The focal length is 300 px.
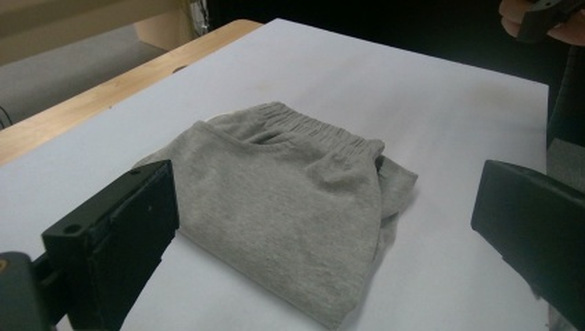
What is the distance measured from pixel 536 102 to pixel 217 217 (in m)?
0.46

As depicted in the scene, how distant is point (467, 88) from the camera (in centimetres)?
44.4

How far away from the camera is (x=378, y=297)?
22.8 centimetres

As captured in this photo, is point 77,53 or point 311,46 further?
point 77,53

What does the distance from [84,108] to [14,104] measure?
1.65m

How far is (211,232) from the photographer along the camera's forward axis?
23.7 cm

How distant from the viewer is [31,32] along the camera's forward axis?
1227 millimetres

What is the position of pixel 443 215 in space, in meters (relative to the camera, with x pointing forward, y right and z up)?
(0.282, 0.143, -0.047)

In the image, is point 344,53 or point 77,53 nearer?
point 344,53

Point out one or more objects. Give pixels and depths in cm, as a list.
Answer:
- folded grey shorts [290, 200]: 25.8 cm

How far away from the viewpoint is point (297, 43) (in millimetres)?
541

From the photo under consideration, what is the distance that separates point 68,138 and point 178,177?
0.18 m

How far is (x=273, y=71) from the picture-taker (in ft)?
1.55

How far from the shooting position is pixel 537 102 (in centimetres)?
42.0

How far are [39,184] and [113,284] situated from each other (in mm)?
324

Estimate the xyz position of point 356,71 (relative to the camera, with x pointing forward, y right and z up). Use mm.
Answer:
(476, 102, 151)

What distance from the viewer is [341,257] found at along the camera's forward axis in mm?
226

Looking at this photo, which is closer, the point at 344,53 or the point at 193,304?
the point at 193,304
